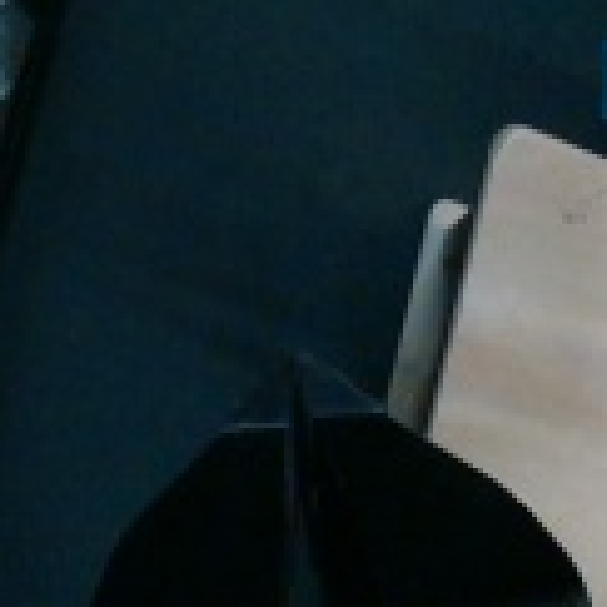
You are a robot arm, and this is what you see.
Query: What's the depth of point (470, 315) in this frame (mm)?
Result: The camera is 223 millimetres from point (470, 315).
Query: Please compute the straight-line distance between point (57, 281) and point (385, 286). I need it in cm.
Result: Straight line: 14.7 centimetres.
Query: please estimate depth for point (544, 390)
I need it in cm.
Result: About 22.0 centimetres.
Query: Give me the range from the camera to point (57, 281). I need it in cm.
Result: Estimated at 34.8 centimetres.
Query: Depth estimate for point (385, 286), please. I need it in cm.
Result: It's about 33.9 centimetres away.
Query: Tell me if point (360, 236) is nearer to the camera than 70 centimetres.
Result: yes
